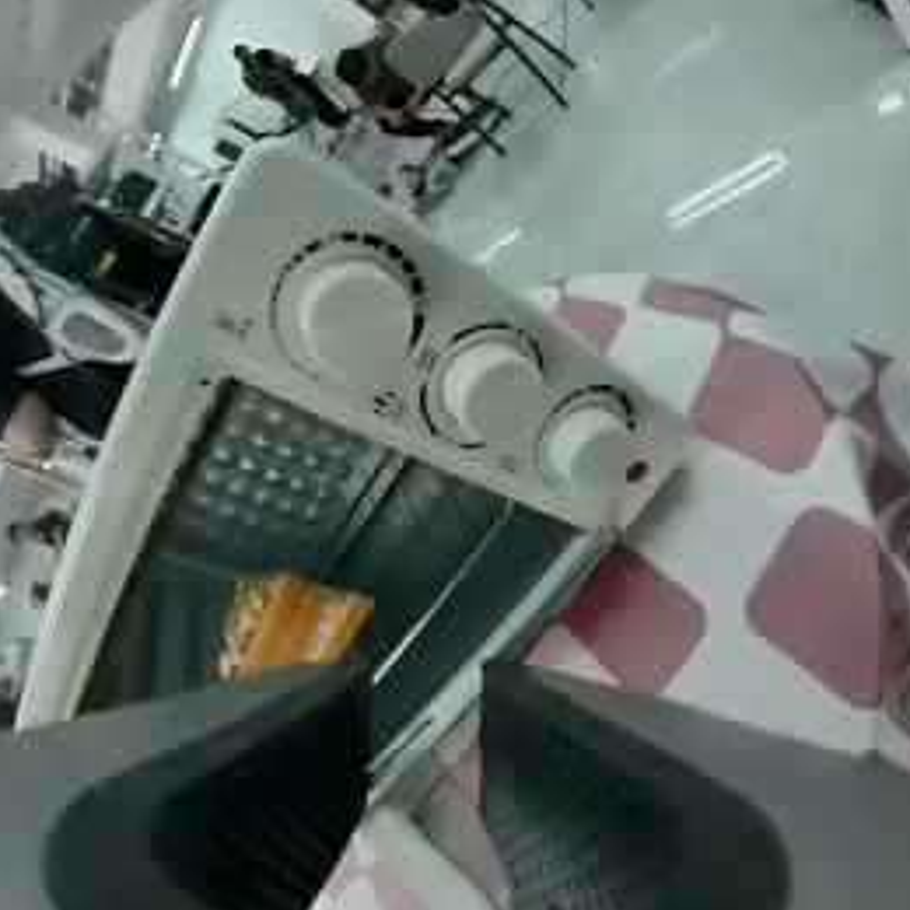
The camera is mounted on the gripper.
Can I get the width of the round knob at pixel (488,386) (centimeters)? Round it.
4
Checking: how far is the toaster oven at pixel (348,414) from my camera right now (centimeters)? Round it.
20
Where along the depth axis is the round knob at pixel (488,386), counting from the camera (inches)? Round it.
7
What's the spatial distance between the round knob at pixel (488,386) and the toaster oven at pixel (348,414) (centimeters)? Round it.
5
